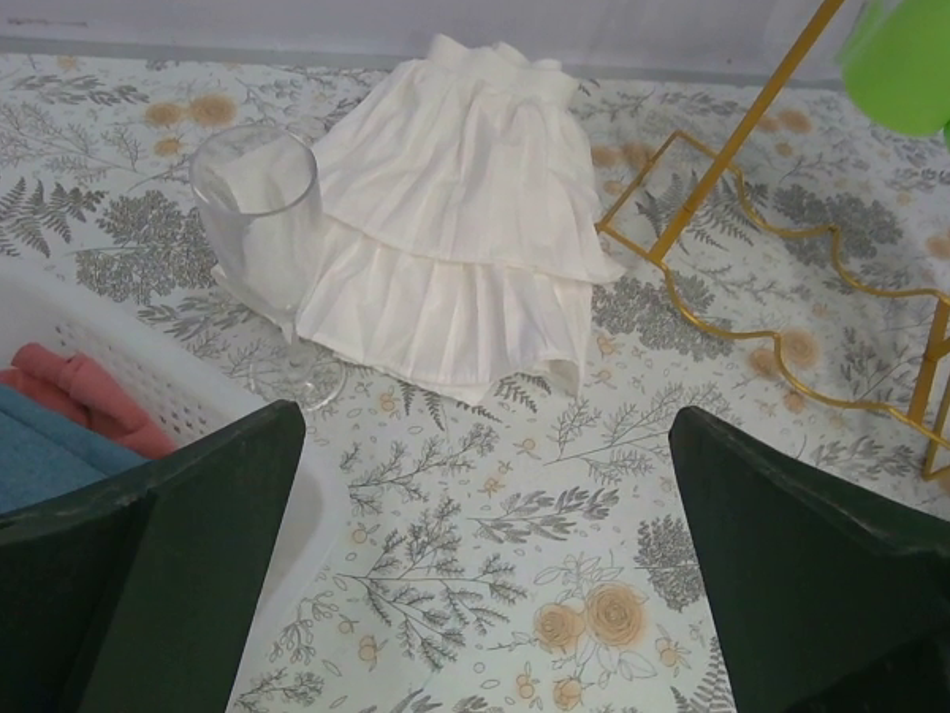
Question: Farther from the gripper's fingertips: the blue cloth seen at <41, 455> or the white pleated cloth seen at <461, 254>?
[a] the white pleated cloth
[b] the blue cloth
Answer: [a] the white pleated cloth

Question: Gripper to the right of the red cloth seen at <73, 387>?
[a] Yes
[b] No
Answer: [a] Yes

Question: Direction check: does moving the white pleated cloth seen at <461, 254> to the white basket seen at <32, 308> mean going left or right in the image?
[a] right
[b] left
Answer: [b] left

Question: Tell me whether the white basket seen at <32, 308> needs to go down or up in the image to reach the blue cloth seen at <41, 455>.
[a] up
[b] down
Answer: [b] down

